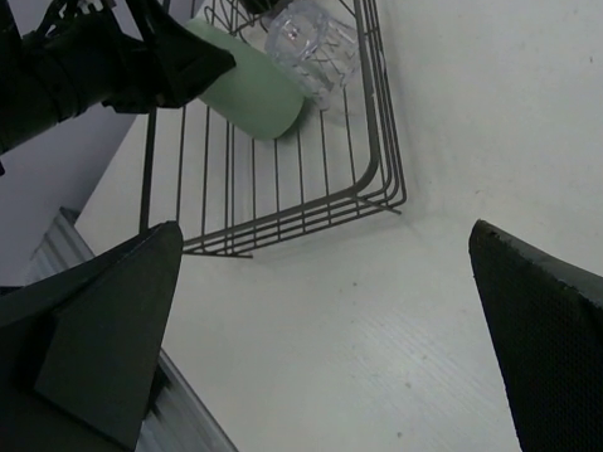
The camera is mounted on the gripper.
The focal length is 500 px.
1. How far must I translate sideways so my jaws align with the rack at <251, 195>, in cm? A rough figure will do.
8cm to the left
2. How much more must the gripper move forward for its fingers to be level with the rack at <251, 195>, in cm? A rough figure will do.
24cm
